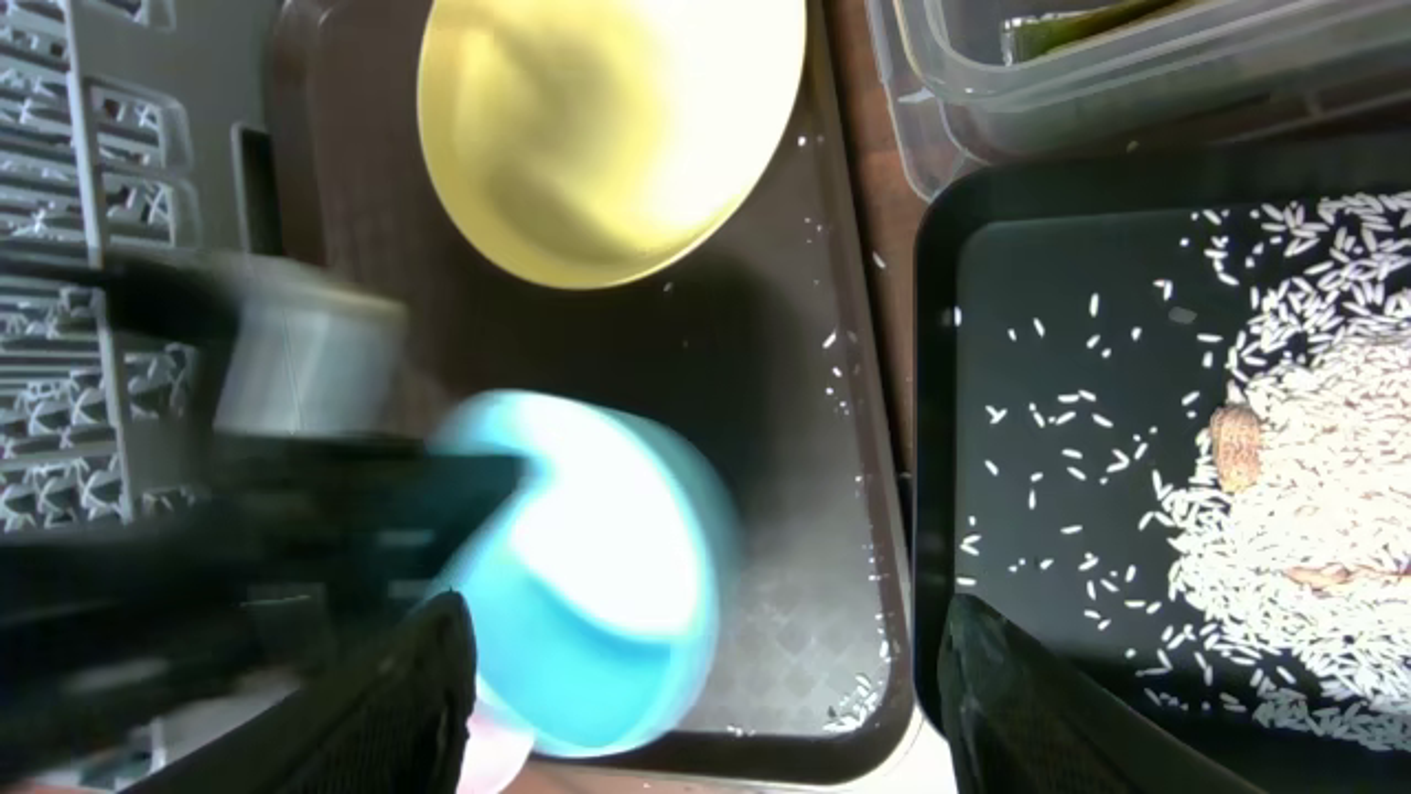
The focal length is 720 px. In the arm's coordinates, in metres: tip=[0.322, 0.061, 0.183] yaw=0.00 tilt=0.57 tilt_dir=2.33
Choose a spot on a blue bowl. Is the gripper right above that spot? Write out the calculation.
Blue bowl: pixel (585, 574)
Going straight down, the gripper lands at: (905, 477)
Error right in the image ~ -0.115 m
Error up in the image ~ -0.041 m
Image right, in the arm's axes = (cos(yaw), sin(yaw)) = (cos(0.00), sin(0.00)) = (1.000, 0.000)
Image up, in the arm's axes = (-sin(yaw), cos(yaw)) = (0.000, 1.000)
Move = error right * image right + error up * image up = -0.115 * (1.000, 0.000) + (-0.041) * (0.000, 1.000) = (-0.115, -0.041) m
Target = tip + move = (0.322, 0.061) + (-0.115, -0.041) = (0.207, 0.020) m
Distance to move = sqrt((-0.115)**2 + (-0.041)**2) = 0.122 m
Lined up (within 0.02 m)? 0.122 >= 0.02, so no
